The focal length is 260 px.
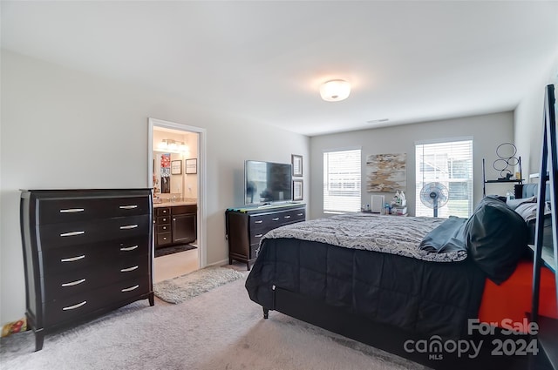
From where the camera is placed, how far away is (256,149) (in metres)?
4.74

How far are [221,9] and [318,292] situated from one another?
218cm

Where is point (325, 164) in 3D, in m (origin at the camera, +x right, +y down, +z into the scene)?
(1.10, -0.47, 6.05)

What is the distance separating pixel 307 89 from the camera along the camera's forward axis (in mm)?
3117

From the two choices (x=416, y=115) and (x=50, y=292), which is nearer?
(x=50, y=292)

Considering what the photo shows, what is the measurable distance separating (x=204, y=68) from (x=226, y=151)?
1763 millimetres

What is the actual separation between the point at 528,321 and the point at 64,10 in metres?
3.35

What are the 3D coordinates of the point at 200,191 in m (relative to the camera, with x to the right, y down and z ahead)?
(-1.18, 0.09, 3.85)

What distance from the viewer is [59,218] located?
7.00 ft

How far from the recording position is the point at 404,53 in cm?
227

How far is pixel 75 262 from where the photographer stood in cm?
221

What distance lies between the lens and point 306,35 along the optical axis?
1.98m

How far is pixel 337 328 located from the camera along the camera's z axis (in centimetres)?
203

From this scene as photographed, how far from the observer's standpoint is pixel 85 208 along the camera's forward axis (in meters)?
2.27

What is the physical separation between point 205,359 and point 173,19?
8.02 ft

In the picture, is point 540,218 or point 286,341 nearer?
point 540,218

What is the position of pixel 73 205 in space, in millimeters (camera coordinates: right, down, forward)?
(-1765, 180, 2209)

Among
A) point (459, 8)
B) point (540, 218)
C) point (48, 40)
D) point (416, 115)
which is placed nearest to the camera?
point (540, 218)

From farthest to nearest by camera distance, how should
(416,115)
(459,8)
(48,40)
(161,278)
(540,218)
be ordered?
(416,115) > (161,278) > (48,40) > (459,8) > (540,218)

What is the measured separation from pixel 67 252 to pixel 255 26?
94.0 inches

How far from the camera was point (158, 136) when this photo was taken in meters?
5.45

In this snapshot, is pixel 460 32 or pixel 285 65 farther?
pixel 285 65

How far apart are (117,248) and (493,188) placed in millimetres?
5394
